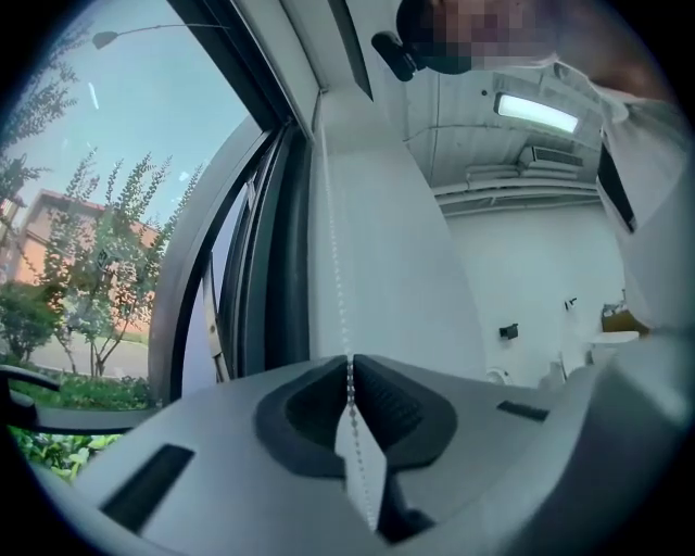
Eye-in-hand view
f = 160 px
white panel pixel - x=380, y=251
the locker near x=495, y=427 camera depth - Can't see any locker
